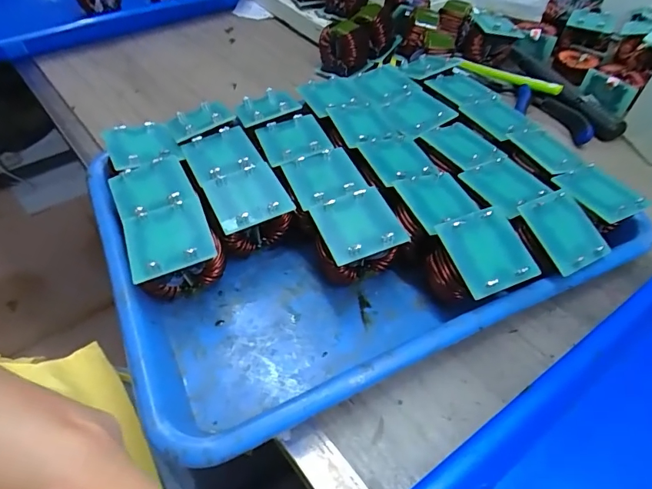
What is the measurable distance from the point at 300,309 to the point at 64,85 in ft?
1.20

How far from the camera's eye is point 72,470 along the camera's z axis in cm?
12.7

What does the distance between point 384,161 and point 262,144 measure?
87mm

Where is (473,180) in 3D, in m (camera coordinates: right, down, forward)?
(0.098, -0.043, 0.291)

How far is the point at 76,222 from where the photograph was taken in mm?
1434

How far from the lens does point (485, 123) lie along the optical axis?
0.34 metres

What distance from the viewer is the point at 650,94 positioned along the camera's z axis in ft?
1.24

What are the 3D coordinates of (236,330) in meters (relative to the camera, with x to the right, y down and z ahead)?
(-0.053, 0.051, 0.259)

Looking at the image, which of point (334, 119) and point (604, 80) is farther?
point (604, 80)

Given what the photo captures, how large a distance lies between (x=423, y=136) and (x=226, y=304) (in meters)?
0.18

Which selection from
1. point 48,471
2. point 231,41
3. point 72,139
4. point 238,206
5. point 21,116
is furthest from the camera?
point 21,116

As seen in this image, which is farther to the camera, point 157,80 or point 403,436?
point 157,80

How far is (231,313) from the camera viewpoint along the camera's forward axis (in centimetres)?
26.6

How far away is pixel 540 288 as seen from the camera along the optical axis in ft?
0.82

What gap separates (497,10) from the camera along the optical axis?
0.53 meters

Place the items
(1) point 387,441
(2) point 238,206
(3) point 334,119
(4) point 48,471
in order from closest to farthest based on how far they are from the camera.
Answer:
(4) point 48,471 < (1) point 387,441 < (2) point 238,206 < (3) point 334,119

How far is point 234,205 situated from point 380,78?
0.19 meters

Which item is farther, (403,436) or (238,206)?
(238,206)

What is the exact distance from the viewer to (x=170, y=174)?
0.917ft

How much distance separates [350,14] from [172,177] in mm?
314

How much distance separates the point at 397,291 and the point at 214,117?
17.7cm

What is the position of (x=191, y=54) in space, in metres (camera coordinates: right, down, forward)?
(-0.156, -0.221, 0.510)

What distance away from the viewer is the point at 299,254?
301mm
